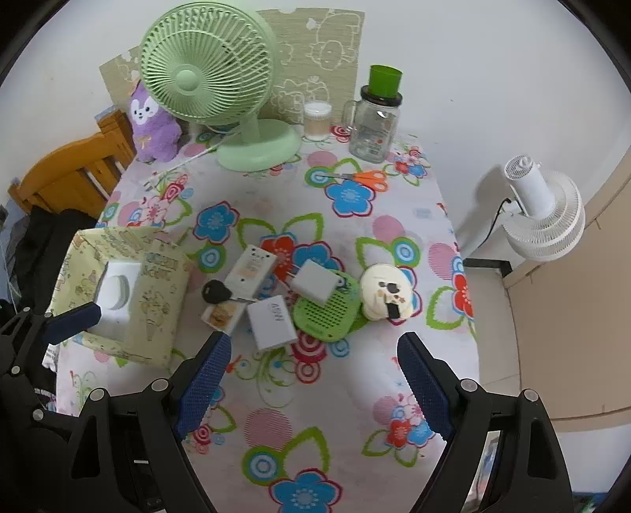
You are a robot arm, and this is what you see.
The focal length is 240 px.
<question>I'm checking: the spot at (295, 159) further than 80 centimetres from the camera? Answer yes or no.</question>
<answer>No.</answer>
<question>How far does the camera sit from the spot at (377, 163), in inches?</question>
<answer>The camera is 16.9 inches from the spot at (377, 163).</answer>
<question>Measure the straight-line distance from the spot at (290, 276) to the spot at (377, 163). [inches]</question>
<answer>Looks like 11.2 inches.</answer>
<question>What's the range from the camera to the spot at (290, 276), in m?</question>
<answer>I'd say 0.324 metres.</answer>
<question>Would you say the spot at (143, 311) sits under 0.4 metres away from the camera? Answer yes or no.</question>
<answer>Yes.</answer>
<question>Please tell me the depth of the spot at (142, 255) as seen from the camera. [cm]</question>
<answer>I'd say 28.7 centimetres.</answer>
